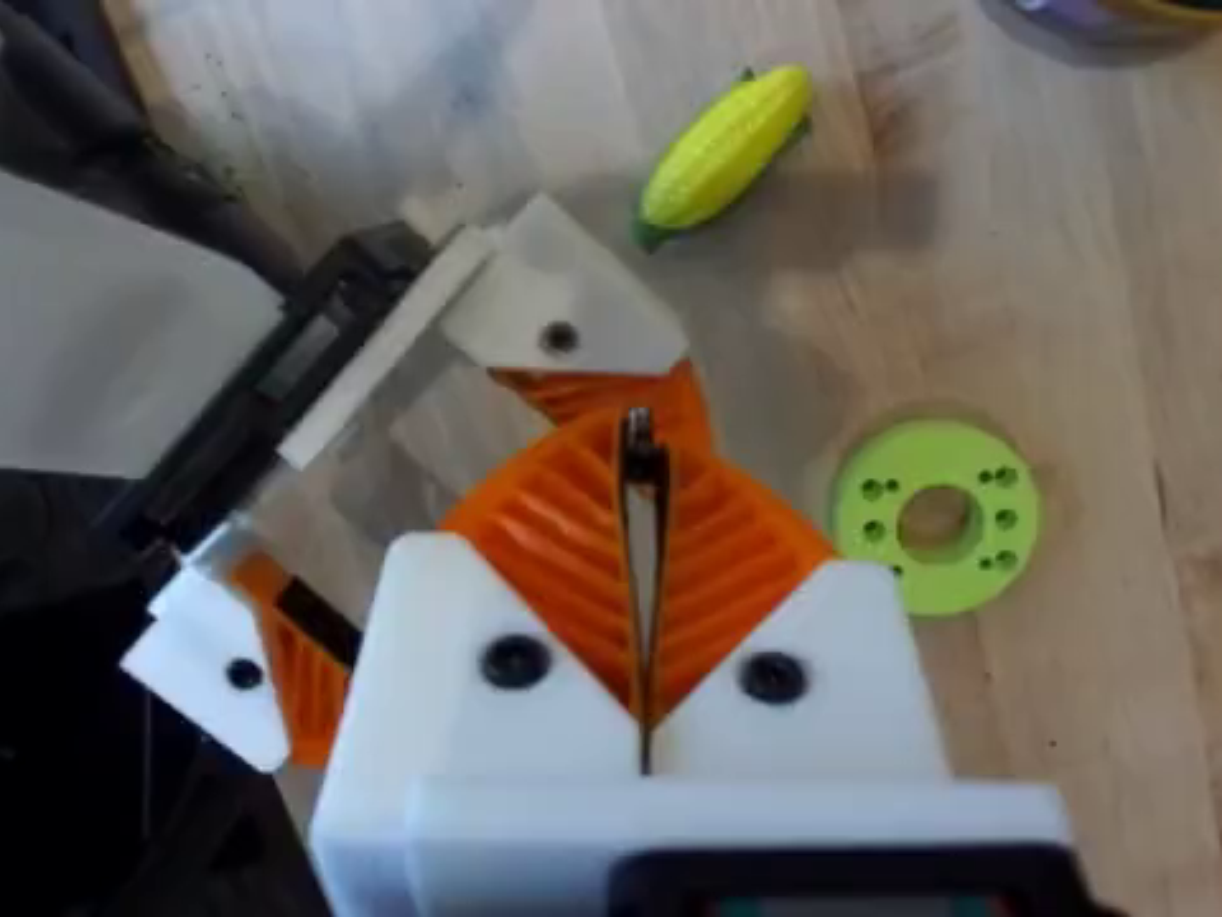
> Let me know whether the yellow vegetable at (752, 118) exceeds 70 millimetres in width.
No
